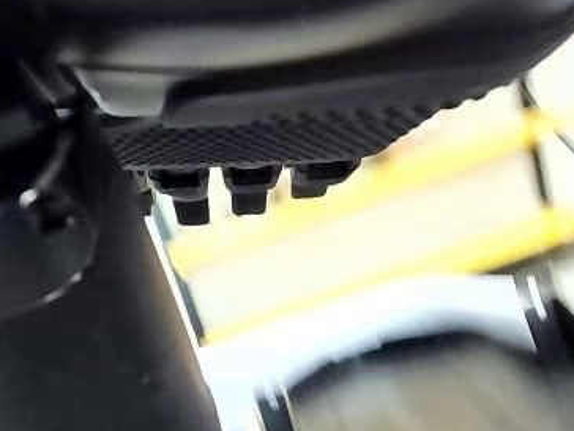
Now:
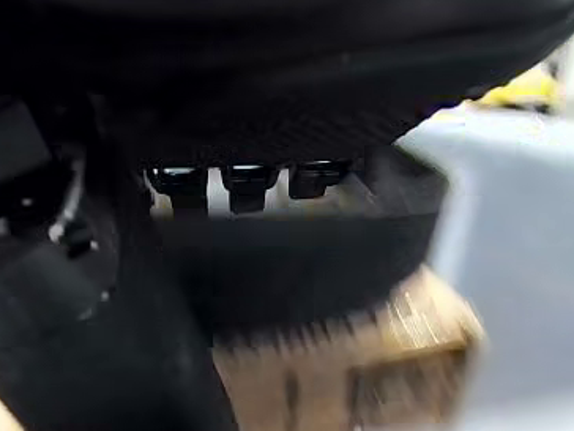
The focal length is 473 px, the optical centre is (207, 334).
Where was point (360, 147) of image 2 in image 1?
on the gripper
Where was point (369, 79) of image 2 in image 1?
on the gripper
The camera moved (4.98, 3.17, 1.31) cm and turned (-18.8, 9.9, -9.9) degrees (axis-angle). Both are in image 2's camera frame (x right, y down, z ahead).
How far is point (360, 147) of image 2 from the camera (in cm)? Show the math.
Match in image 1: it moves with the camera, so can't triangulate
Estimated depth ≈ 6.9 cm
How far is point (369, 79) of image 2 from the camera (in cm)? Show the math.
Match in image 1: it moves with the camera, so can't triangulate
Estimated depth ≈ 5.4 cm
